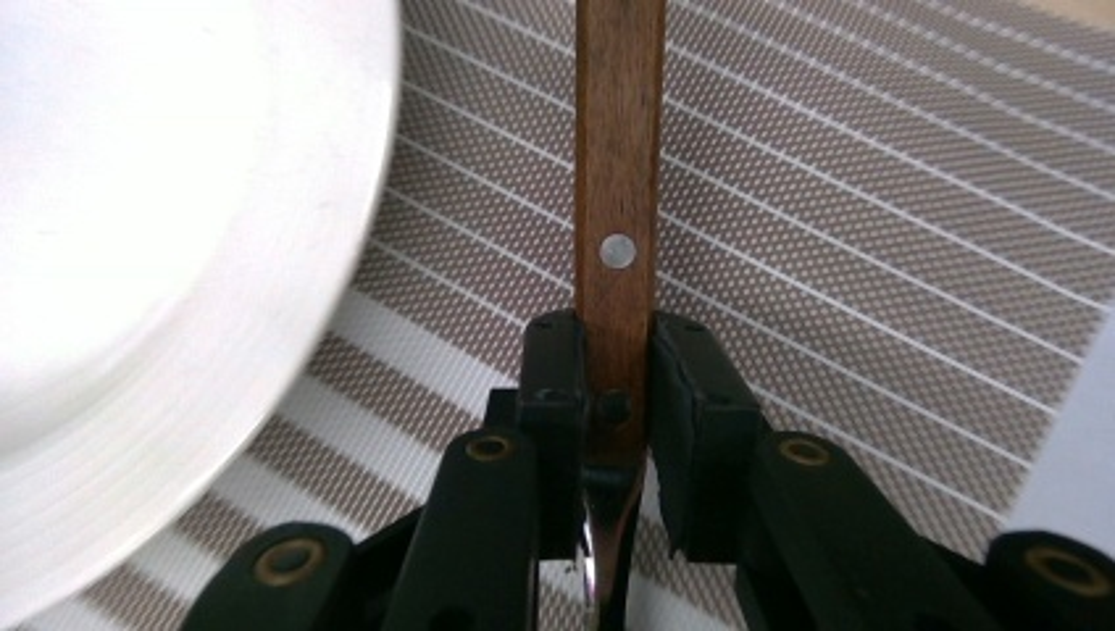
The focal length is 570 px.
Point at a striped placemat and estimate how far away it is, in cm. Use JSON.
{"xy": [887, 132], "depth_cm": 13.7}
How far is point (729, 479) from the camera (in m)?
0.072
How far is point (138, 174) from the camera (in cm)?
14.0
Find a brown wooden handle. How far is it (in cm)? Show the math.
Location: (621, 301)
Endpoints: (577, 231), (653, 231)
Apparent span = 653 - 577 = 76 px
True span ~ 1.1 cm
Distance from the camera = focal length * true span / apparent span = 570 * 1.1 / 76 = 8.2 cm
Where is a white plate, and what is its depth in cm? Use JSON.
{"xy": [198, 111], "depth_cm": 14.0}
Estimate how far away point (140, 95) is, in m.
0.143
